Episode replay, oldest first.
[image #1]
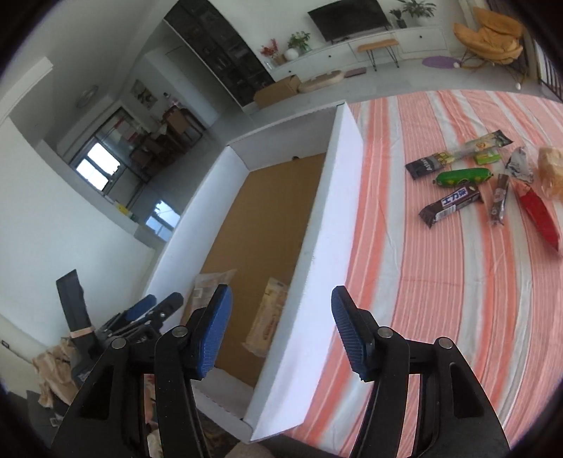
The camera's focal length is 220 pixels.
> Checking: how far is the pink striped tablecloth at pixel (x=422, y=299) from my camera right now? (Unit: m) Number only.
0.19
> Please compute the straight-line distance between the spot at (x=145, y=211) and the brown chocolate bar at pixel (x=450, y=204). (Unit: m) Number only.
3.82
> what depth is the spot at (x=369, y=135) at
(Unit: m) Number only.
0.39
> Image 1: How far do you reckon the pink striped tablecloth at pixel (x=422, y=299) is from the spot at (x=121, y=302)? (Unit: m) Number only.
2.10
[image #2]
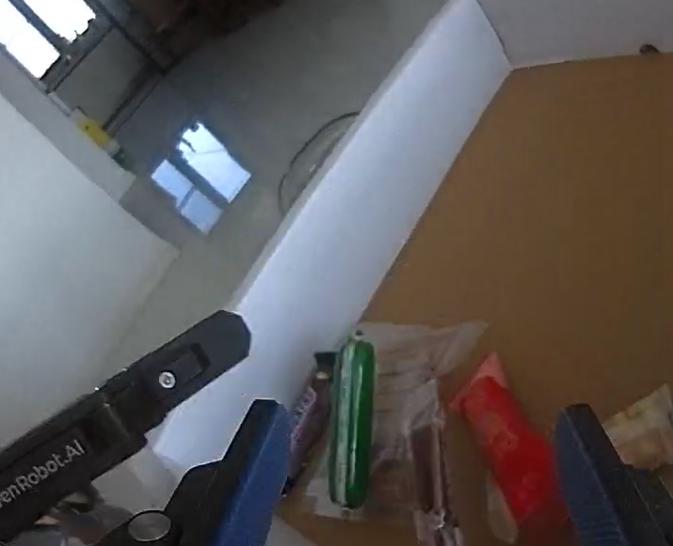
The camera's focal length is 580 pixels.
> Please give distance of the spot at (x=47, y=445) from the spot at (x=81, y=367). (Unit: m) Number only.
1.92
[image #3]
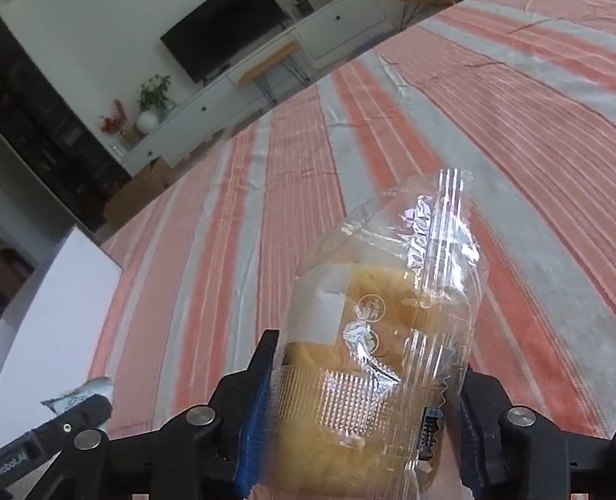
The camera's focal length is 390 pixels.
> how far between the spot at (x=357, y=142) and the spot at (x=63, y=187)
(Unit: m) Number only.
3.59
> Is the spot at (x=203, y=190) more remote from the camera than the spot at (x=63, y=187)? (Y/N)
N
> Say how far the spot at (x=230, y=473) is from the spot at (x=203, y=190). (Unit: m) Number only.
0.51
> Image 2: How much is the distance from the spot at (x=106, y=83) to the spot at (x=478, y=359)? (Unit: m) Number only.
4.87
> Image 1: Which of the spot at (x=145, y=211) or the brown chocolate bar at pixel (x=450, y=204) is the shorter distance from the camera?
brown chocolate bar at pixel (x=450, y=204)
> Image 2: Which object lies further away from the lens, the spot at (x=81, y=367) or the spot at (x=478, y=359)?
spot at (x=81, y=367)
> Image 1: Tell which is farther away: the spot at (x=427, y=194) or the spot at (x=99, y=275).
spot at (x=99, y=275)
